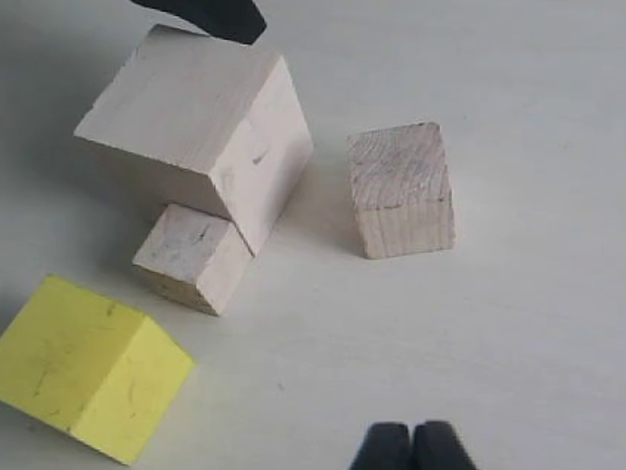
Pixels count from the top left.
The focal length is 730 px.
Q: Facing the camera, which way do I nudge the tiny wood cube at pixel <402, 200> so it gets nearer the yellow cube at pixel <84, 362>, my left or right?
A: right
Q: With the camera turned upside down around its lens axis, which side of the large cube at pixel <200, 124> would the yellow cube at pixel <84, 362> be on, left or right?
A: right
Q: If your eyes travel up the frame, which of the tiny wood cube at pixel <402, 200> or the large cube at pixel <200, 124> is the final one they meet?
A: the large cube
Q: Suppose the large cube at pixel <200, 124> is to be moved into the tiny wood cube at pixel <402, 200>'s column of the photo. Is the needed shift toward the right?
A: yes
